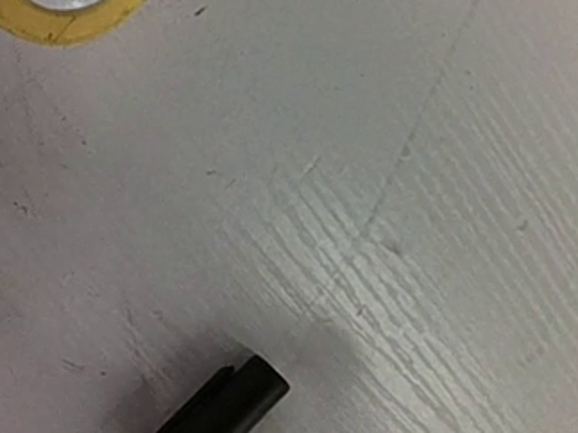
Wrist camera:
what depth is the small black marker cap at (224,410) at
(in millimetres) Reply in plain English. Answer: From where the picture was taken, the small black marker cap at (224,410) is about 129 millimetres away.
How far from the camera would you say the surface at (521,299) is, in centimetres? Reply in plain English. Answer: Relative to the camera, the surface at (521,299) sits at a depth of 14.8 centimetres.
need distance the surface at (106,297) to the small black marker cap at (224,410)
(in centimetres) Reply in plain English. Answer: Straight-line distance, the surface at (106,297) to the small black marker cap at (224,410): 3.5 centimetres.
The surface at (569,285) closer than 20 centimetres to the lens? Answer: yes
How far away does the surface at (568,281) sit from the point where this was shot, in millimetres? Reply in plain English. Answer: In this image, the depth of the surface at (568,281) is roughly 151 millimetres.
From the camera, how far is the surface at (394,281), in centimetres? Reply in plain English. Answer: The distance between the lens and the surface at (394,281) is 14.1 centimetres.
